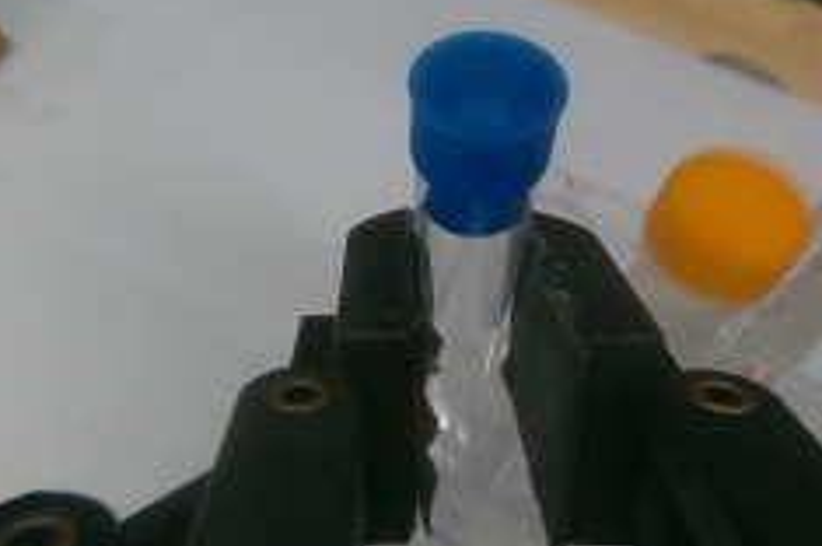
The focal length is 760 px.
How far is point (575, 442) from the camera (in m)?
0.078
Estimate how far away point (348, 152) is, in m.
0.264
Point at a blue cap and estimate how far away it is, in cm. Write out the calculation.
Position in the image: (487, 82)
Endpoints: (411, 134), (554, 134)
Apparent size = 554 − 411 = 143 px
Actual size ≈ 1.2 cm
Depth = focal length × actual size ÷ apparent size = 760 × 1.2 ÷ 143 = 6.4 cm
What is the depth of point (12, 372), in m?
0.209
